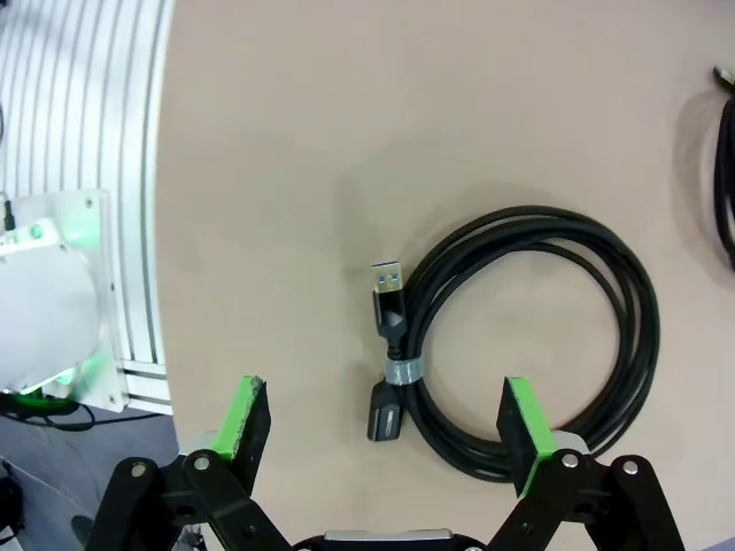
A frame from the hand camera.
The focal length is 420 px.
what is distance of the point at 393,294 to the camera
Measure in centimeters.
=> about 18.4 centimeters
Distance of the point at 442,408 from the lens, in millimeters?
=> about 216 millimeters
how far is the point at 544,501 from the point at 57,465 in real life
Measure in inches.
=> about 72.7 inches
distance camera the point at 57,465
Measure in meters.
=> about 1.216 meters
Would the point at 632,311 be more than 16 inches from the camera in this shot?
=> no
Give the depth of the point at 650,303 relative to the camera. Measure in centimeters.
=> about 18.7 centimeters
